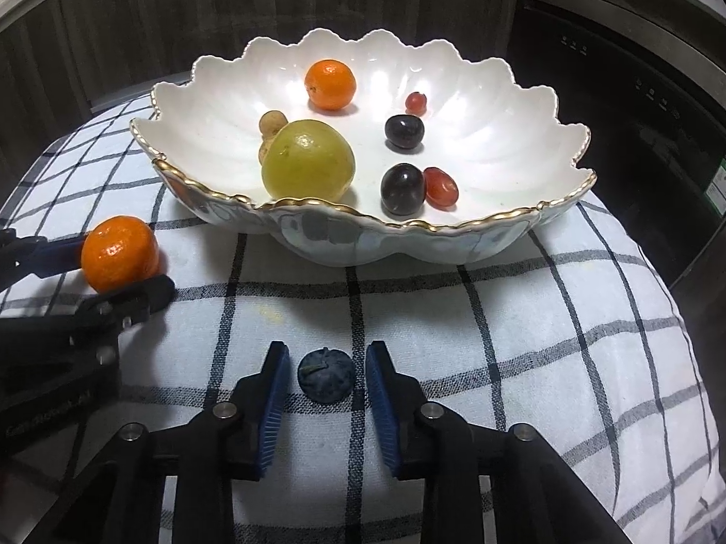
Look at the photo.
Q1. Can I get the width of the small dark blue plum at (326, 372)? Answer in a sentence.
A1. Width-wise, the small dark blue plum at (326, 372) comes in at 22 mm.

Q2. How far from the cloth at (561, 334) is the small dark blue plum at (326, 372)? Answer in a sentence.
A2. The small dark blue plum at (326, 372) and the cloth at (561, 334) are 120 mm apart.

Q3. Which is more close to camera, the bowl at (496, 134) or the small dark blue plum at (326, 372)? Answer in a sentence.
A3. From the camera's viewpoint, the closer of the bowl at (496, 134) and the small dark blue plum at (326, 372) is the small dark blue plum.

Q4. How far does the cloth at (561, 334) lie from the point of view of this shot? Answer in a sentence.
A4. The cloth at (561, 334) sits 127 mm from the camera.

